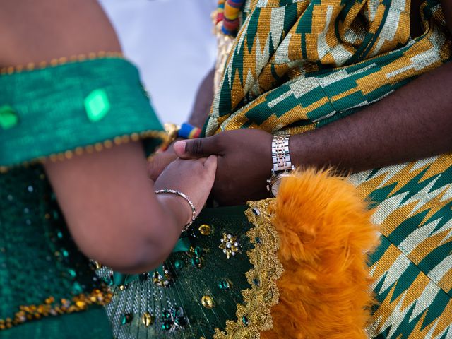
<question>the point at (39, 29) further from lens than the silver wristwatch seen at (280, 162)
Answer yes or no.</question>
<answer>no</answer>
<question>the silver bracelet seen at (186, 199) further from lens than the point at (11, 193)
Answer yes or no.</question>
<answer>yes</answer>
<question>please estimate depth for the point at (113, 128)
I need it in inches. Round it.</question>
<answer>I'd say 21in.</answer>
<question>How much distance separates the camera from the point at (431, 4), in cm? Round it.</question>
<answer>Around 80cm.</answer>
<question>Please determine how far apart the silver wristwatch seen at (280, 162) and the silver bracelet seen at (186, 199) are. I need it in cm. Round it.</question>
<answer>Somewhere around 14cm.</answer>
